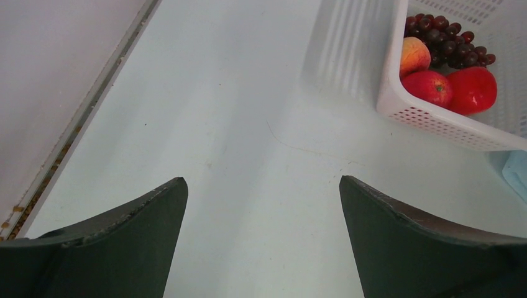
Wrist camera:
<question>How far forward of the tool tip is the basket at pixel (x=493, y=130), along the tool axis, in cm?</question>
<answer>~15.4 centimetres</answer>
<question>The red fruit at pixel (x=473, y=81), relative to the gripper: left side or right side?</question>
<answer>Right</answer>
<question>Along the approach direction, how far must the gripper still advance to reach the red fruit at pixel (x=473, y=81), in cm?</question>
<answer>~25.2 centimetres</answer>
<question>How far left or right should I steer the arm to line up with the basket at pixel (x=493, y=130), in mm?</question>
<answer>292 millimetres right</answer>
